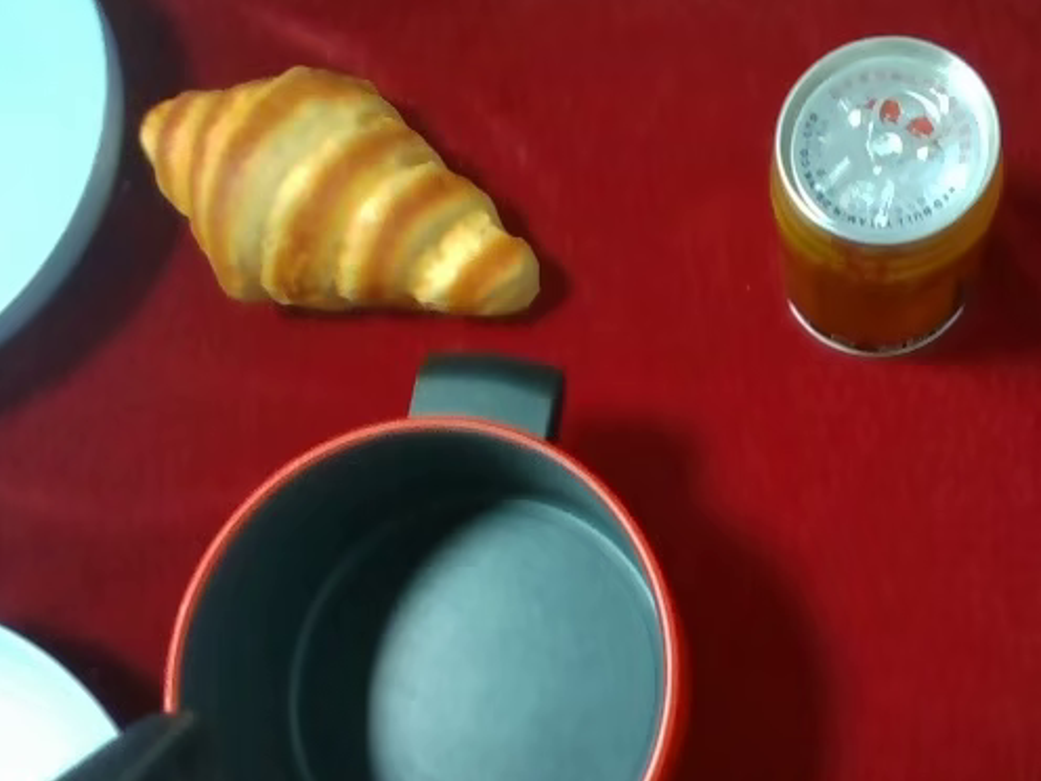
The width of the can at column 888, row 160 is 0.062 m.
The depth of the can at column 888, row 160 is 0.352 m.
